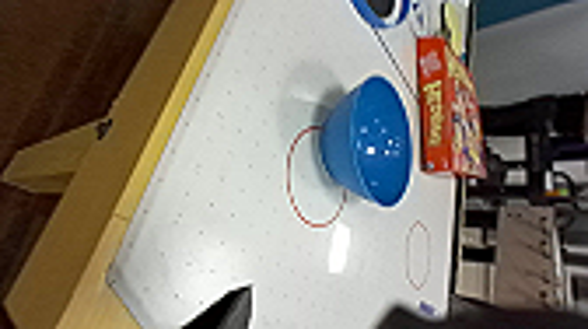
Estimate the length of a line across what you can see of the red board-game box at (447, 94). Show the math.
True size ≈ 26.7 cm
Opposite edges: (442, 41), (455, 174)
Apparent size = √((455 − 442)² + (174 − 41)²) = 134 px
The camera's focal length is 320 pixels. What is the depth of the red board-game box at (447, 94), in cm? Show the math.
Depth = focal length × true size ÷ apparent size = 320 × 26.7 ÷ 134 = 63.8 cm
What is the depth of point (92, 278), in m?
0.196
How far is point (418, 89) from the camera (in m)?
0.662
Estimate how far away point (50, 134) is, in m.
0.835
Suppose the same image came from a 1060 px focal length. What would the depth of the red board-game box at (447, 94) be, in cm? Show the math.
Depth = focal length × true size ÷ apparent size = 1060 × 26.7 ÷ 134 = 211.2 cm
